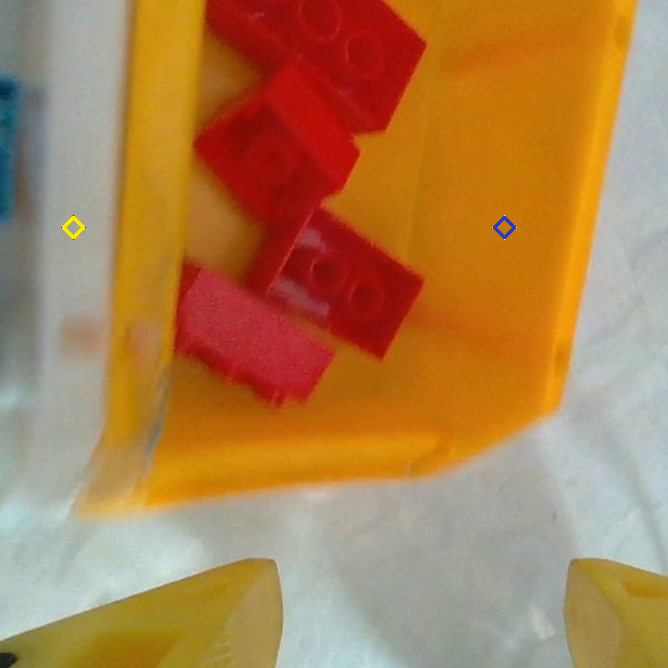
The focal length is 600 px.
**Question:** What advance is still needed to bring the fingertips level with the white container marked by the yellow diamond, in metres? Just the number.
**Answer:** 0.027

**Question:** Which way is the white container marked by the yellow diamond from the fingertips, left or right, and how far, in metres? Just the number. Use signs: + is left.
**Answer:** 0.057

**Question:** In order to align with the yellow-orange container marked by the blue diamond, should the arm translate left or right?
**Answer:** right

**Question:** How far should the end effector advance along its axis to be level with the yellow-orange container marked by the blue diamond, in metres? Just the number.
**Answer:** 0.115

